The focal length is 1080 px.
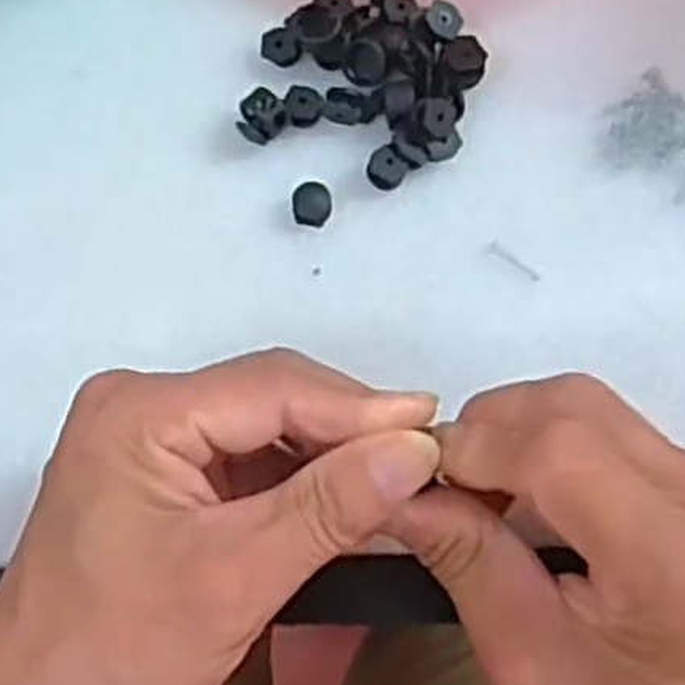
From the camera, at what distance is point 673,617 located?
0.785 feet

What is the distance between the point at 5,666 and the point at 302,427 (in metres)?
0.09

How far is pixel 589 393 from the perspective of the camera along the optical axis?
0.887 feet

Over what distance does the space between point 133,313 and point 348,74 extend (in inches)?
4.45

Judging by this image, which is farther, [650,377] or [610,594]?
[650,377]

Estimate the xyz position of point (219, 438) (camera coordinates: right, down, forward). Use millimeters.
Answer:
(-30, 23, 268)

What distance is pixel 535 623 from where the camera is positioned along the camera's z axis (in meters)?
0.27

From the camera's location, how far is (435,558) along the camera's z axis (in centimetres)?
28.6

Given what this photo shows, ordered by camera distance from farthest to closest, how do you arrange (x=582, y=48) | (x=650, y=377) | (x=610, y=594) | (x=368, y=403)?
(x=582, y=48)
(x=650, y=377)
(x=368, y=403)
(x=610, y=594)

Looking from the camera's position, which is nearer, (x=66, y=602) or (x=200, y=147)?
(x=66, y=602)

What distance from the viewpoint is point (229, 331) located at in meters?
0.35

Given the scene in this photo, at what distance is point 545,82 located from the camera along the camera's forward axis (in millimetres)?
375

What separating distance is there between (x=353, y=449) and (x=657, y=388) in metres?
0.12

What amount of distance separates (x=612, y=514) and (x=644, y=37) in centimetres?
20.4

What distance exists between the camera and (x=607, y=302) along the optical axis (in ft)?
1.14

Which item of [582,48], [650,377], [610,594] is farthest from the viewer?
[582,48]

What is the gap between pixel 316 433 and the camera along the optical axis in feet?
0.90

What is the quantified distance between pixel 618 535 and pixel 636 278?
13.0cm

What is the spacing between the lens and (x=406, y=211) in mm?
362

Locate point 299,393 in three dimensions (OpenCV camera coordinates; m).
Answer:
(-0.011, 0.012, 0.276)

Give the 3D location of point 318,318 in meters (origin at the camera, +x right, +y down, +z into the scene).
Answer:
(-0.008, -0.009, 0.351)

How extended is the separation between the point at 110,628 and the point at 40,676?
0.061 ft

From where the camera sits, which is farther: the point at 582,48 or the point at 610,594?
the point at 582,48
